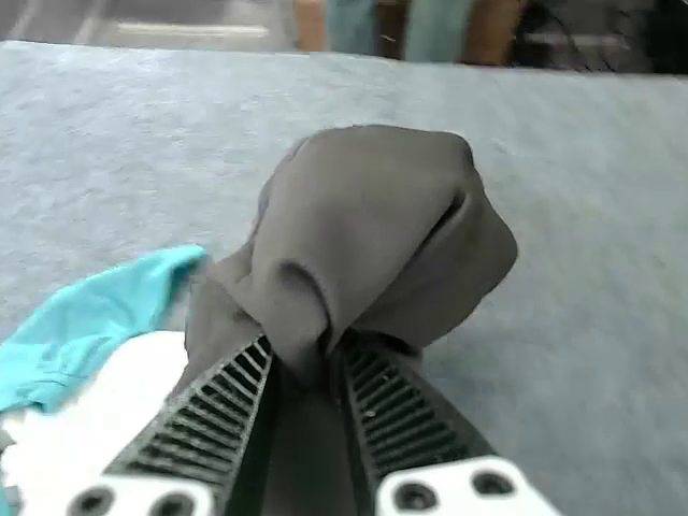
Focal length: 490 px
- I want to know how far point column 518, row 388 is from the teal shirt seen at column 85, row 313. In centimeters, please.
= 31.1
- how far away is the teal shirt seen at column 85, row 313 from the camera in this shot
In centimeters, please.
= 36.4
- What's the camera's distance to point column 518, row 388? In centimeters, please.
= 32.2
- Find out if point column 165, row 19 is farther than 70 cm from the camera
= Yes.
